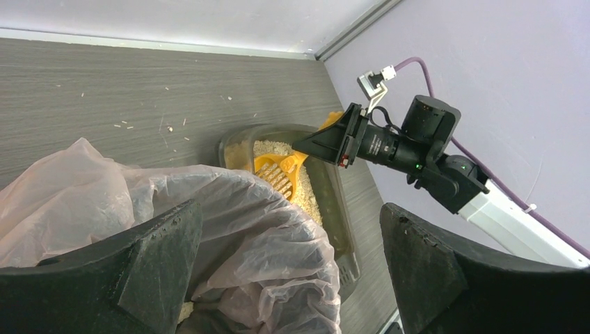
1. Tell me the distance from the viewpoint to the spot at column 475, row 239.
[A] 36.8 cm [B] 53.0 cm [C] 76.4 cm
C
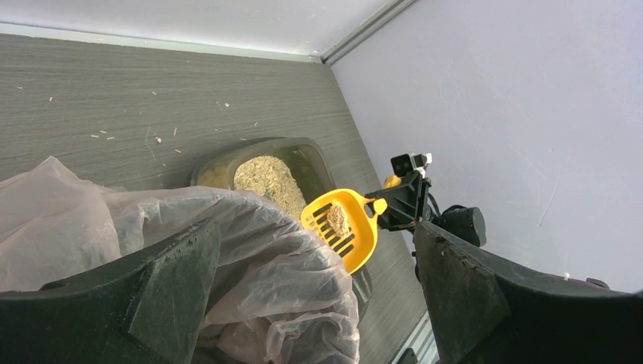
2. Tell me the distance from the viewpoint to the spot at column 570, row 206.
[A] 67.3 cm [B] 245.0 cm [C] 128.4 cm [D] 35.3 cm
A
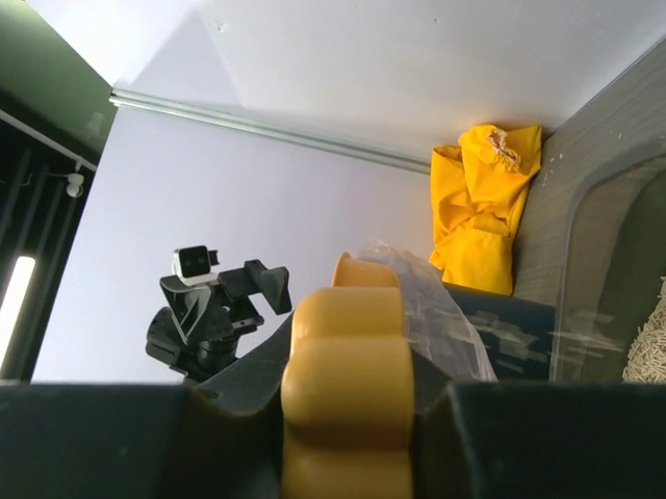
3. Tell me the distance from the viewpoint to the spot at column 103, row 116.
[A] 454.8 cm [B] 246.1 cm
B
